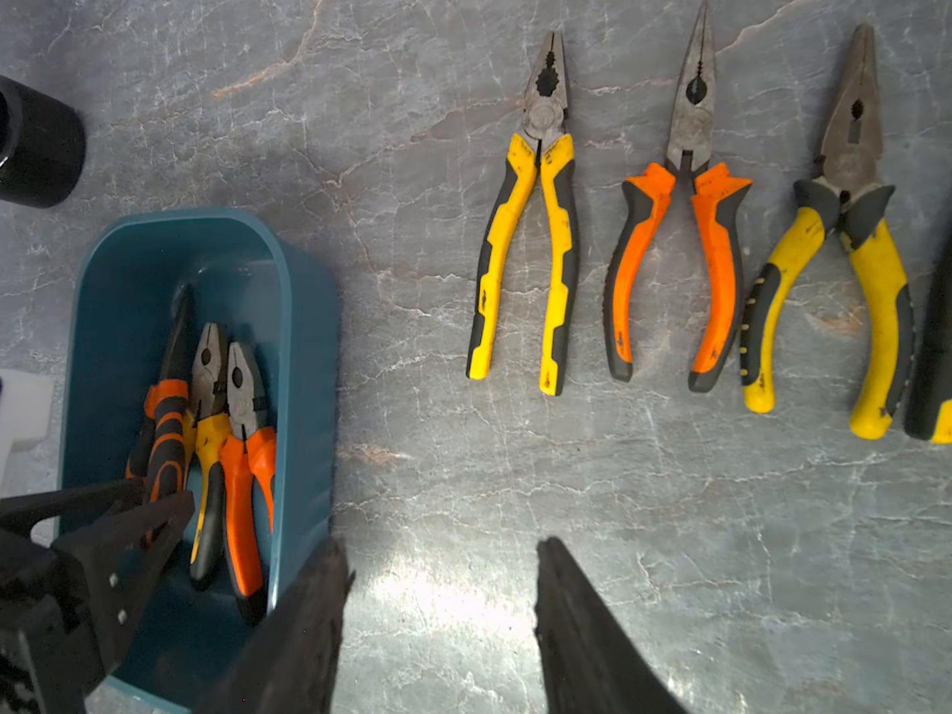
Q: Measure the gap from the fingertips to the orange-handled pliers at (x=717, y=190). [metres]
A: 0.194 m
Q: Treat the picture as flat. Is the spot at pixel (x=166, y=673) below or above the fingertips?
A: Below
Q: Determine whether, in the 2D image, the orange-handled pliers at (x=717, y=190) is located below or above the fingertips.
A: Above
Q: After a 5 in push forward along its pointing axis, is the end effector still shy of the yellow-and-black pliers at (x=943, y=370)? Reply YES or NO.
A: NO
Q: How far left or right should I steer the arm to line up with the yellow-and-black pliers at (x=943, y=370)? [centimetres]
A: Right by 19.9 cm
